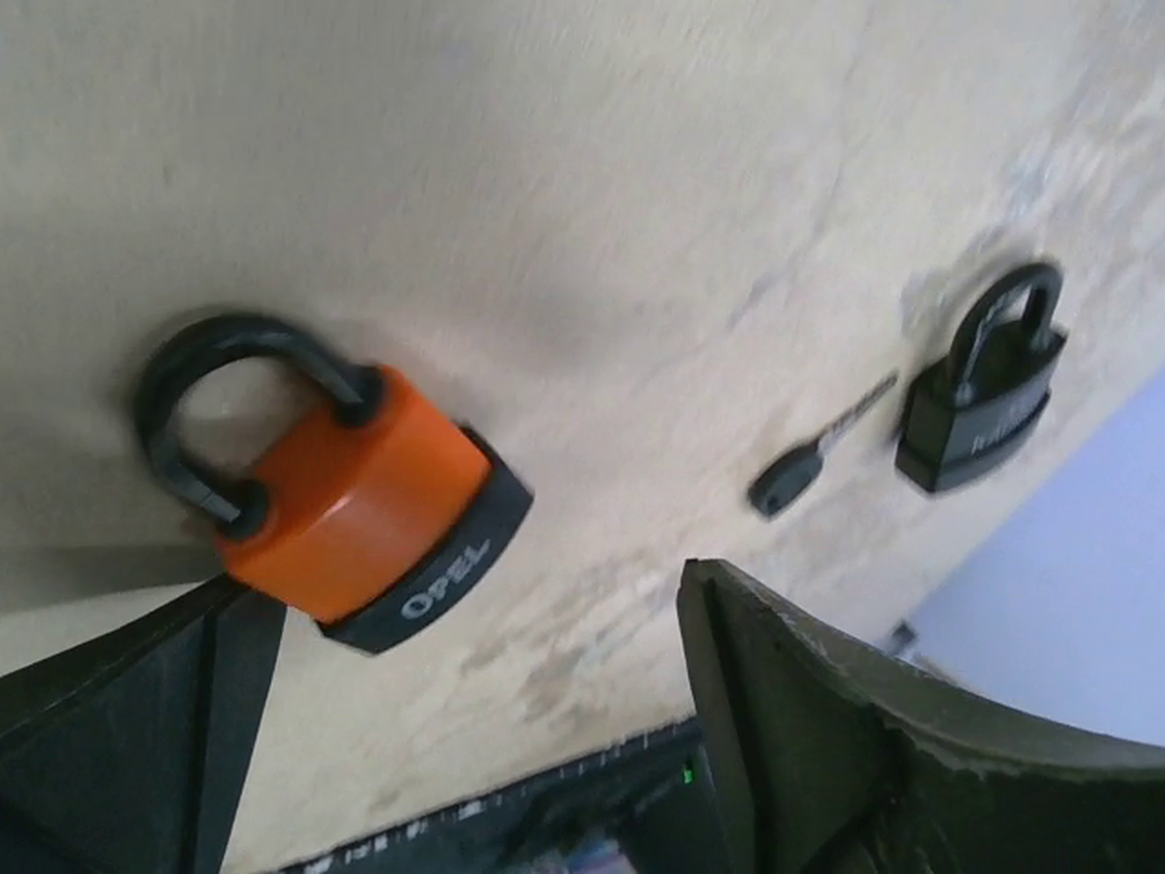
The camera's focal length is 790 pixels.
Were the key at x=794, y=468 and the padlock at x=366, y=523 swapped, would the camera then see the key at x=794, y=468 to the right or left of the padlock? left
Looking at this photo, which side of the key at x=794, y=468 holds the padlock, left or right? left
